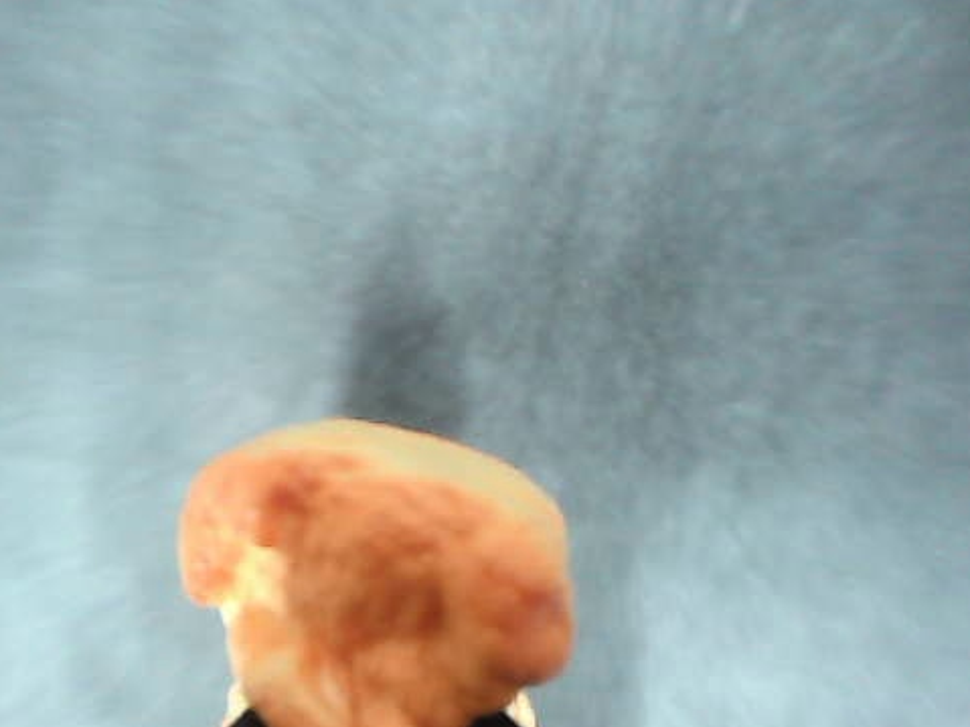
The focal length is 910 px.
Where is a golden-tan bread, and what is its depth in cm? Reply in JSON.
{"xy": [381, 563], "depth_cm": 9.4}
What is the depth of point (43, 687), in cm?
18.2
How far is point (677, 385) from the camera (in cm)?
14.3
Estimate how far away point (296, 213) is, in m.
0.150
